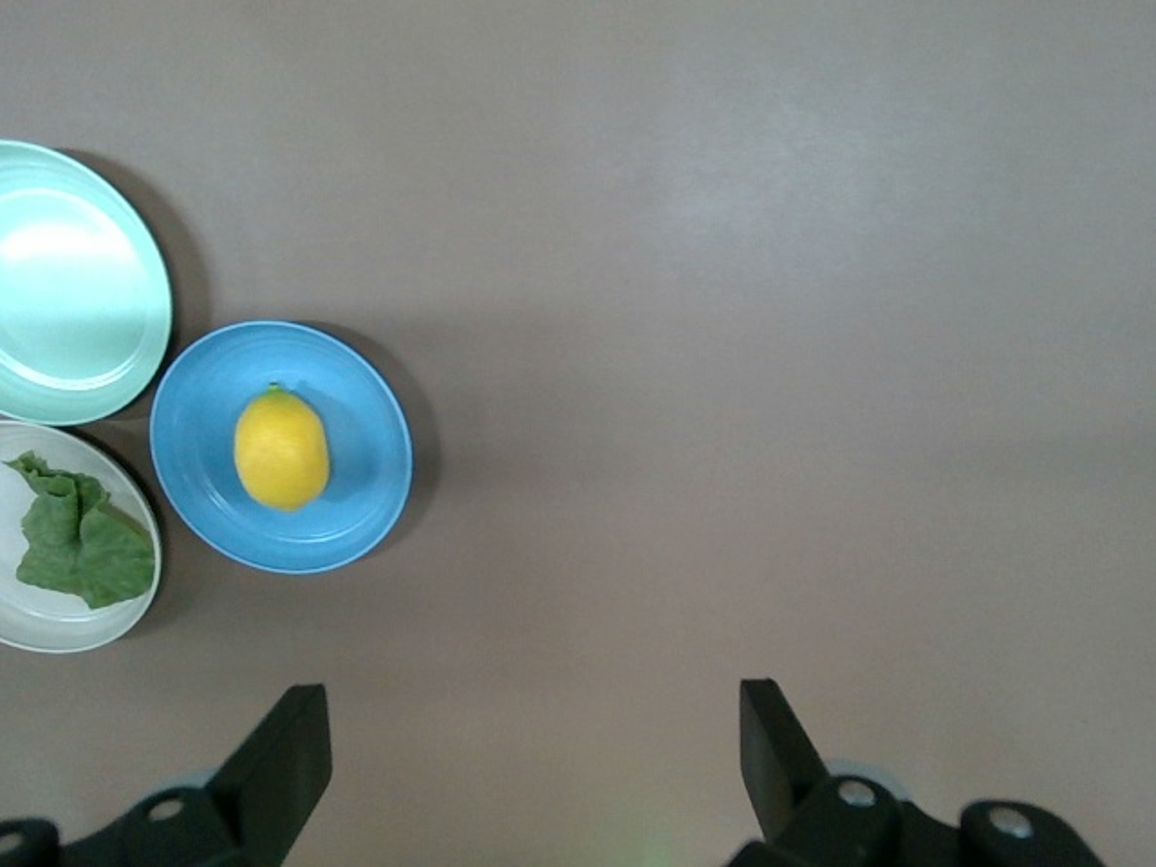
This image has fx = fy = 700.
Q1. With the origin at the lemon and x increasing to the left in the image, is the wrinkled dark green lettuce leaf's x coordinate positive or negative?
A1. positive

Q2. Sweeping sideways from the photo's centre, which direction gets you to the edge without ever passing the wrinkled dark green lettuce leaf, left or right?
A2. right

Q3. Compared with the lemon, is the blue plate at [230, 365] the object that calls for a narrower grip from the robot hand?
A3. no

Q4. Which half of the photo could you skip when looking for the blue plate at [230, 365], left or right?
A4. right

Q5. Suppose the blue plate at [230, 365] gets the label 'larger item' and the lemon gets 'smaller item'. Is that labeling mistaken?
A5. no

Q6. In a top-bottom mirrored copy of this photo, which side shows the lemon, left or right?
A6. left

